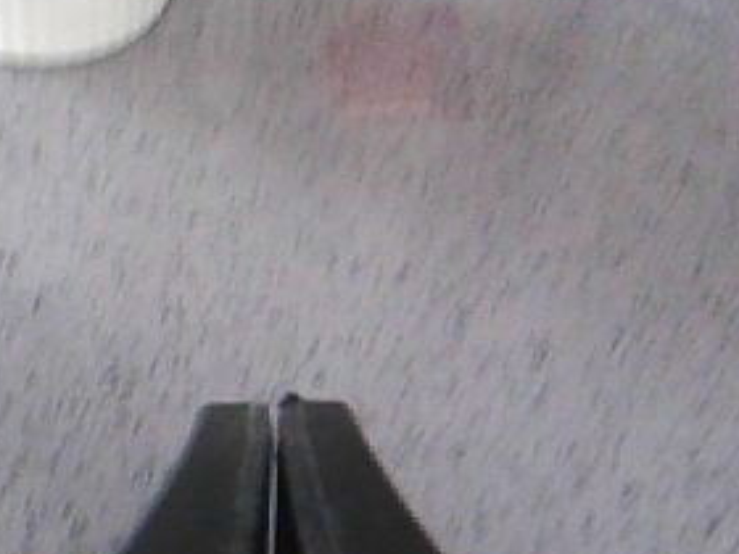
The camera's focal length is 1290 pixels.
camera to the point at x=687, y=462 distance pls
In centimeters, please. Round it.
27
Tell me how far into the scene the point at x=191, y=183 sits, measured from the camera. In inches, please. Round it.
12
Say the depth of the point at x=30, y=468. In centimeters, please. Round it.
25
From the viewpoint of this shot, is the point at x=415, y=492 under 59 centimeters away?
Yes.
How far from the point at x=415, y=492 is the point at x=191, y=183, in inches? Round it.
4
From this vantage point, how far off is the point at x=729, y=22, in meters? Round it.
0.36
